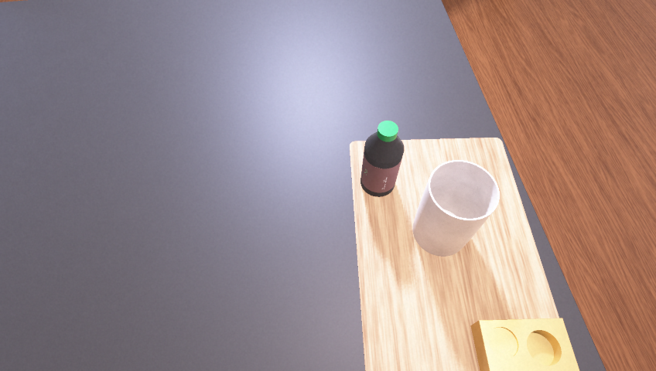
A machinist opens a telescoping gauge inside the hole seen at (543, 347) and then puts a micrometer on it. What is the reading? 4.5 centimeters
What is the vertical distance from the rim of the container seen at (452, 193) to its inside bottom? 13.8 centimeters
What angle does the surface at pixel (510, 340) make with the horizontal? 1 degree
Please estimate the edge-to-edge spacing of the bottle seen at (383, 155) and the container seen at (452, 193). 5.9 centimeters
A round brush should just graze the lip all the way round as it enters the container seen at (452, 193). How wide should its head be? 9.1 centimeters
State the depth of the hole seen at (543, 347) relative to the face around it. 2.1 centimeters
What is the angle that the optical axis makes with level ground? 59 degrees
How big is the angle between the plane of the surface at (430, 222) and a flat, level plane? 89 degrees
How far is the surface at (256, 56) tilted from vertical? 90 degrees
